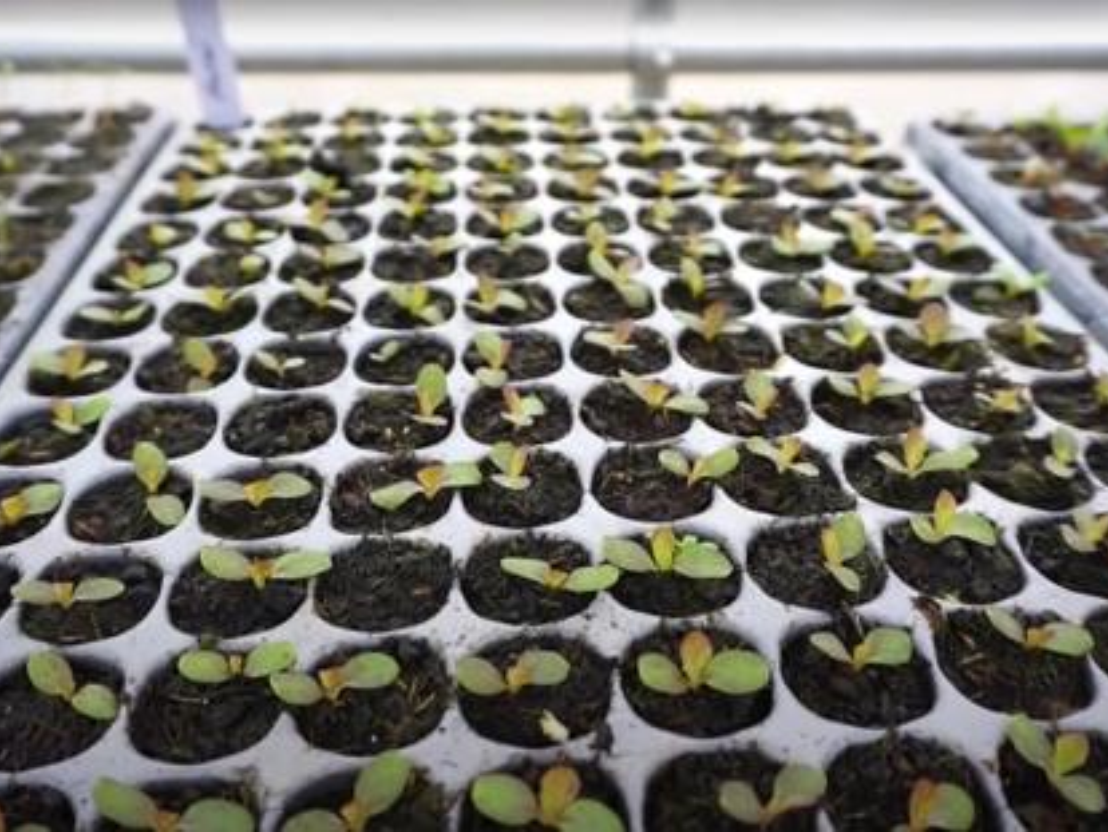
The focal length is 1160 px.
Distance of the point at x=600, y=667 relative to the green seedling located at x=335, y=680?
Roughly 2.8 in.
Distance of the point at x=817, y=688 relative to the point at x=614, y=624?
Roughly 2.2 in.
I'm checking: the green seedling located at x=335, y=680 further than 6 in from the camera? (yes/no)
Yes.
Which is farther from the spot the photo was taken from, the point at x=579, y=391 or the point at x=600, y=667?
The point at x=579, y=391.
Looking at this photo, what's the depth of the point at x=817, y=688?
Roughly 12.1 in.
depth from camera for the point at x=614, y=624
Roughly 12.7 in.
